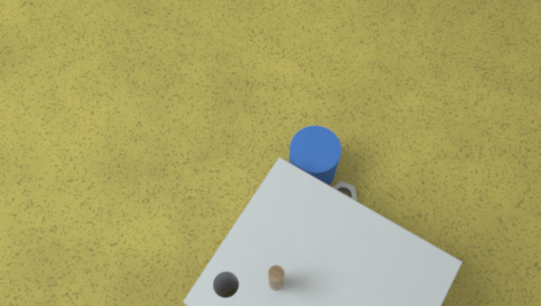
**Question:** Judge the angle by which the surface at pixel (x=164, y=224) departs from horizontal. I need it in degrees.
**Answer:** 0 degrees.

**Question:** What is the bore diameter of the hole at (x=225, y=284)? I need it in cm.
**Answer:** 1.6 cm.

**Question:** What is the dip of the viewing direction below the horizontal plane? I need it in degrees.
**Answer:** 67 degrees.

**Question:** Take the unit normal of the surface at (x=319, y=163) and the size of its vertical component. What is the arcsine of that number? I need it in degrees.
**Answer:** 90 degrees.

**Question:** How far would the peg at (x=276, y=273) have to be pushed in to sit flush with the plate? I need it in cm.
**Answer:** 3.3 cm.

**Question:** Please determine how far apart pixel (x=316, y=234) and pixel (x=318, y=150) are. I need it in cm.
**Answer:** 7.3 cm.

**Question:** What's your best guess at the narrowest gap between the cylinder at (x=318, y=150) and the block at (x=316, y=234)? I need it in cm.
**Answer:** 0.9 cm.

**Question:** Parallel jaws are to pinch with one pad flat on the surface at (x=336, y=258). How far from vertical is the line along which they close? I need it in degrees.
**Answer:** 0 degrees.

